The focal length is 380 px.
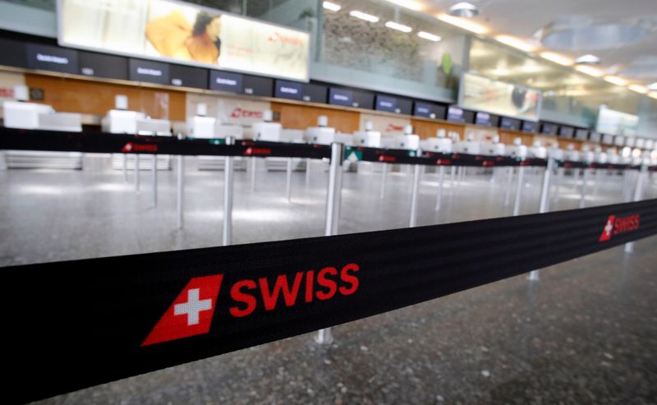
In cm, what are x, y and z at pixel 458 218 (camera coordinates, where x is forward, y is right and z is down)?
(418, 144, 17)

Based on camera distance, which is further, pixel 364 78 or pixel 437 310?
pixel 364 78

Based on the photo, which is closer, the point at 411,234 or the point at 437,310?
the point at 411,234

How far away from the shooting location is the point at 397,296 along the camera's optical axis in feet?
3.25

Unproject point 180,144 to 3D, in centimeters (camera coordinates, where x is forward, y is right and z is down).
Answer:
(217, -85, -33)

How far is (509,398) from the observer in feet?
4.08

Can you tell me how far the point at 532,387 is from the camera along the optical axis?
1.31m

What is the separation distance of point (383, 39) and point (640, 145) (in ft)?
60.6

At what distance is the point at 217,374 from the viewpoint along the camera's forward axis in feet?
4.22

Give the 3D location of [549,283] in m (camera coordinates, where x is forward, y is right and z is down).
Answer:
(2.36, 1.38, 0.50)

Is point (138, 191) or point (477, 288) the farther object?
point (138, 191)

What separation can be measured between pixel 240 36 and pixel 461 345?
816cm

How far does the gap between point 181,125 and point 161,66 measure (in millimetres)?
1251

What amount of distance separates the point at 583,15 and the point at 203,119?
10.2m

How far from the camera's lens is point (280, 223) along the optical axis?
11.0 ft

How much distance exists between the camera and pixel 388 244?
36.7 inches

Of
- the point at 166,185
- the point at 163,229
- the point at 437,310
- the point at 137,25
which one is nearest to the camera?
the point at 437,310

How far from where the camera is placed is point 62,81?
23.5 ft

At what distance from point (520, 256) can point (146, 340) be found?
114 centimetres

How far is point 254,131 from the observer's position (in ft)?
19.0

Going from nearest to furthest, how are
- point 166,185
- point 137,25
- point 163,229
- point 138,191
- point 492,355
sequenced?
1. point 492,355
2. point 163,229
3. point 138,191
4. point 166,185
5. point 137,25

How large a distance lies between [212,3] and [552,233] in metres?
8.64

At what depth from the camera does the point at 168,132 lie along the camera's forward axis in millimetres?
5000
